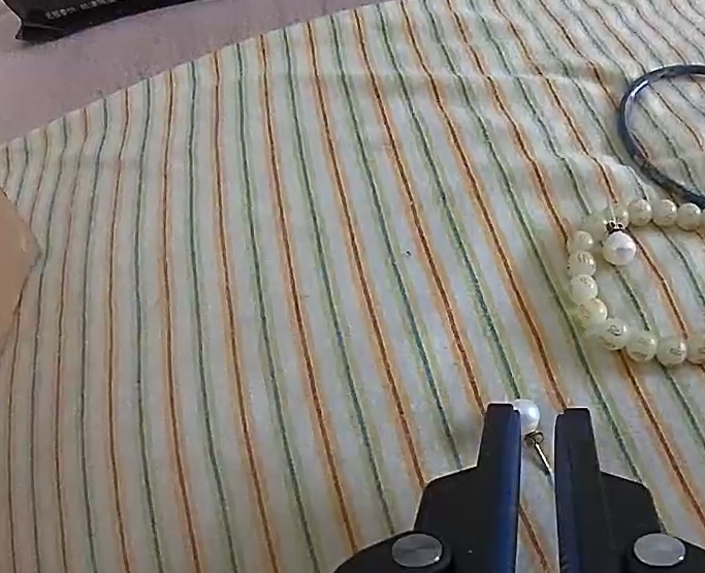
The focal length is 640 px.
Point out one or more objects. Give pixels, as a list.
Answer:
- small pearl earring (527, 414)
- pale bead bracelet (675, 285)

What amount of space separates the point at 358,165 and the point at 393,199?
1.8 cm

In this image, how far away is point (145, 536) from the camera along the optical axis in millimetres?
143

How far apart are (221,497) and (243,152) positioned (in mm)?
112

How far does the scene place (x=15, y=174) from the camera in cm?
22.6

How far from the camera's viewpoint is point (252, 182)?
0.20 meters

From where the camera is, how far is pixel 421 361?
0.16 metres

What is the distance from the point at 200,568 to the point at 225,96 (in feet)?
0.52

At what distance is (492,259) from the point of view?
0.17 meters

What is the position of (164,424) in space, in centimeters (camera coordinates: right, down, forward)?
(-5.0, 3.5, 15.8)

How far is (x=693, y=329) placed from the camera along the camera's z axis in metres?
0.15

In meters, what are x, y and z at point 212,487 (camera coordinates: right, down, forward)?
(-0.036, 0.047, 0.147)

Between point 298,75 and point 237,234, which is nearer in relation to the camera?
point 237,234

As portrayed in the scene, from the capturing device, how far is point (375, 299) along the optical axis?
16.8 centimetres

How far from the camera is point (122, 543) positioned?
5.60 inches

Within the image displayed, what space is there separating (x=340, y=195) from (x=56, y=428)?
0.354ft

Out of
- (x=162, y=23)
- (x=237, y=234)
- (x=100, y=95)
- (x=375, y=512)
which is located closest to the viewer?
(x=375, y=512)
